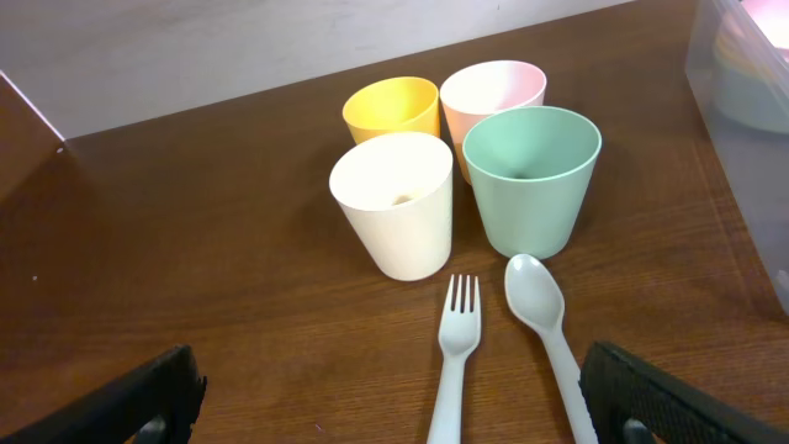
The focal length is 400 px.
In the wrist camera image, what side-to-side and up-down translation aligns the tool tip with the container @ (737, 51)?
23.2 cm to the right, 5.9 cm up
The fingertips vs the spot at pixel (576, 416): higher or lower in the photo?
Higher
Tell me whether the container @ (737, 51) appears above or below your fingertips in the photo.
Above
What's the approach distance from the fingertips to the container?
22.3 cm
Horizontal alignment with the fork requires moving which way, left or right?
Right
